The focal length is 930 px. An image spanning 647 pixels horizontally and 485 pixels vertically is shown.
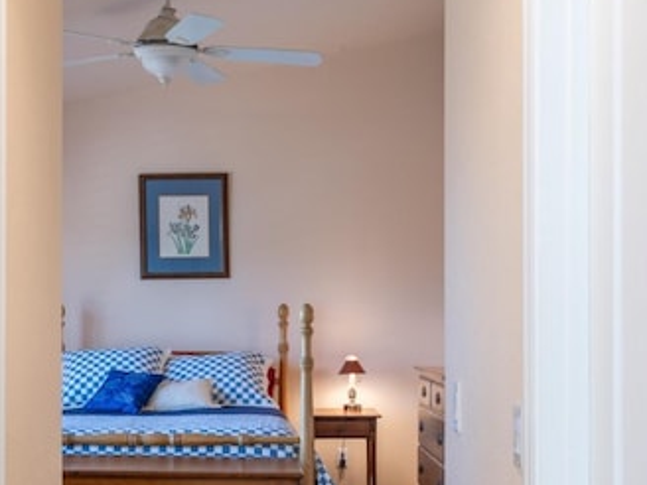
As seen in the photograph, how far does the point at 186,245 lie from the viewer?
618 cm

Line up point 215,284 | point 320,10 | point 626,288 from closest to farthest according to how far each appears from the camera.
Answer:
point 626,288 → point 320,10 → point 215,284

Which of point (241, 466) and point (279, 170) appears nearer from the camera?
point (241, 466)

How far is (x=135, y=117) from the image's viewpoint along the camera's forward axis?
20.4ft

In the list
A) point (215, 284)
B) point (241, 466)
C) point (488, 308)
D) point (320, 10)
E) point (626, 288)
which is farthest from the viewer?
point (215, 284)

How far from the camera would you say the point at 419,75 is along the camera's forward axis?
6.36 meters

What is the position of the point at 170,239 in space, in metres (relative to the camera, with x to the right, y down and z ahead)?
(-1.02, -0.02, 6.18)

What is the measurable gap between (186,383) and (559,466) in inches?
155

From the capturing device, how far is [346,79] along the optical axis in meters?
6.34

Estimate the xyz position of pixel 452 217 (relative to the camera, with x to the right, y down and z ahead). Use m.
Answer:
(0.30, -0.06, 2.19)

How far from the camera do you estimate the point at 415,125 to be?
250 inches

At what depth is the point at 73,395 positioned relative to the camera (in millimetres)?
5141

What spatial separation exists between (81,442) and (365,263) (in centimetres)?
273

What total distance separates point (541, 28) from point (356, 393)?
4.75 m

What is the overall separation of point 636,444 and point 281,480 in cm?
267

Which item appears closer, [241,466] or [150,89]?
[241,466]

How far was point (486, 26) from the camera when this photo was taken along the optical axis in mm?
1874

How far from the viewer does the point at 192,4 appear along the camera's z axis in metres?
4.84

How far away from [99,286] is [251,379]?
53.9 inches

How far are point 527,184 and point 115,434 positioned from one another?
2.95m

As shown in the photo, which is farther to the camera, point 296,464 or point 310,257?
point 310,257

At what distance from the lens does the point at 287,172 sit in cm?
627

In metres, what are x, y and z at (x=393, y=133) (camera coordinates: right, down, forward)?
(0.46, -0.73, 6.33)
